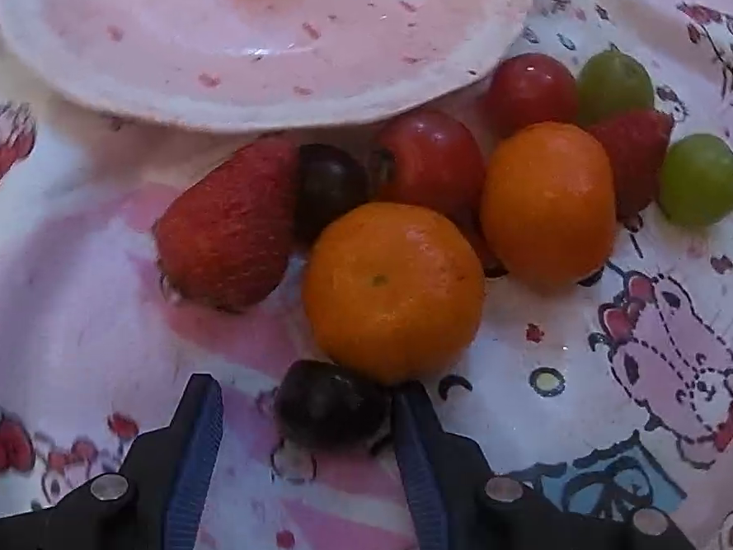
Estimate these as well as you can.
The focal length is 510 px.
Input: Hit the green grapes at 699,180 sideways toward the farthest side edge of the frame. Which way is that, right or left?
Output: Left.
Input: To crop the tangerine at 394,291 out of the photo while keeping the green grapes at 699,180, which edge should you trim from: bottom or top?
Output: Bottom.
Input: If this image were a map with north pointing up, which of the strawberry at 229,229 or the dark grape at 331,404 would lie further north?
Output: The strawberry.
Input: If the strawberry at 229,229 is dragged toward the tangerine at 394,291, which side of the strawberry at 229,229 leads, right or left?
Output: Right.
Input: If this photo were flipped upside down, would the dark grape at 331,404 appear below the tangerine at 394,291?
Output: No.
